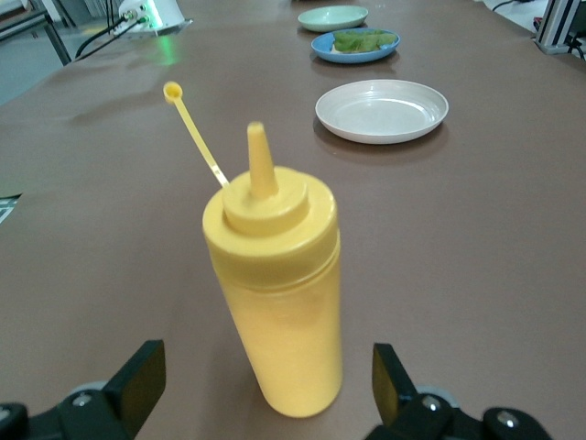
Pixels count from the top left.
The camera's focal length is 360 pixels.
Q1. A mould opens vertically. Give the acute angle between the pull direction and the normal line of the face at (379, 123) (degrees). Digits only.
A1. 1

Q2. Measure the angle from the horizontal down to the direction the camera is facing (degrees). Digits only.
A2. 41

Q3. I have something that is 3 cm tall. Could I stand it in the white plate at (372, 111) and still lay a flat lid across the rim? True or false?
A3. false

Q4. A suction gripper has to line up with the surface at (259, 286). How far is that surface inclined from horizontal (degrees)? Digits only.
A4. 87

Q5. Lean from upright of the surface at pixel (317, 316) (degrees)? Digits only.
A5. 1

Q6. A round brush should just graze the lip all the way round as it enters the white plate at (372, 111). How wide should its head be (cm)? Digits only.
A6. 19

